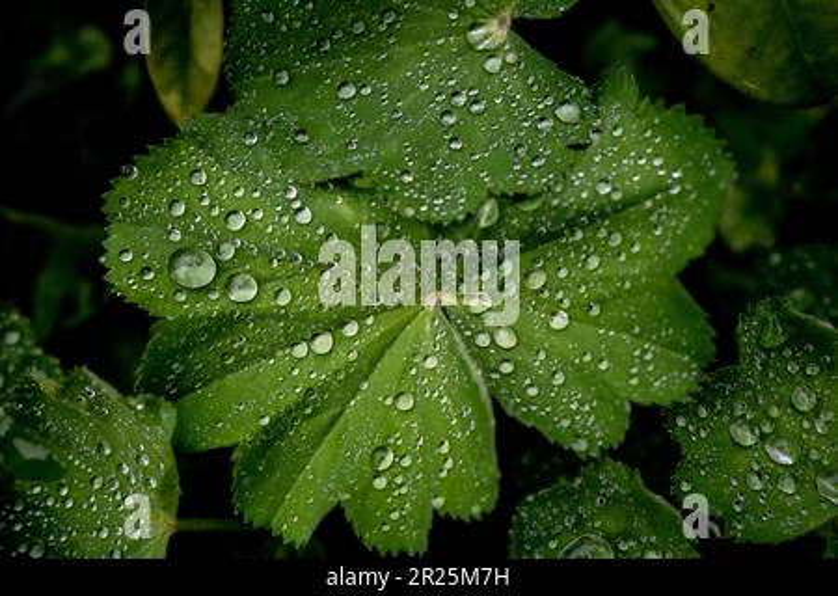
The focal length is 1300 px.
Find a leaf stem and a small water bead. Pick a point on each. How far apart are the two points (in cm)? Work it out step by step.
Leaf stem: pixel (211, 526), depth ≈ 17.9 cm
Small water bead: pixel (587, 548), depth ≈ 17.0 cm
Offset in the image plane ≈ 5.0 cm
Depth offset = 17.9 − 17.0 = 0.9 cm
Distance = √(offset in the image plane² + depth offset²) = √(5.0² + 0.9²) = 5.1 cm
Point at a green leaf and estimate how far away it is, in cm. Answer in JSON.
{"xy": [598, 520], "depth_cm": 17.1}
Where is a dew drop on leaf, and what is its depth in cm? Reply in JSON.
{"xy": [192, 269], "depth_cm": 16.4}
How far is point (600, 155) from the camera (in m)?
0.164
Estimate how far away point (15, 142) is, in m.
0.220
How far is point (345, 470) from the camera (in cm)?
16.7
